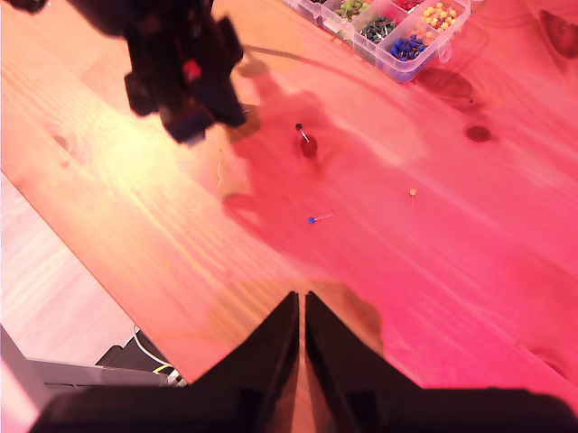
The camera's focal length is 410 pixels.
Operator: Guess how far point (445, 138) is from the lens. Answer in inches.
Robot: 9.8 inches
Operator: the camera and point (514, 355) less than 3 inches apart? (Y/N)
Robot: N
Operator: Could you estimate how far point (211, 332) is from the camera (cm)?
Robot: 23.4 centimetres
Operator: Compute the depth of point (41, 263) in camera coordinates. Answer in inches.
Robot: 46.0 inches
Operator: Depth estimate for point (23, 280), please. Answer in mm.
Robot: 1163 millimetres
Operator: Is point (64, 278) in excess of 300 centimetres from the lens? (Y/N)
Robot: N
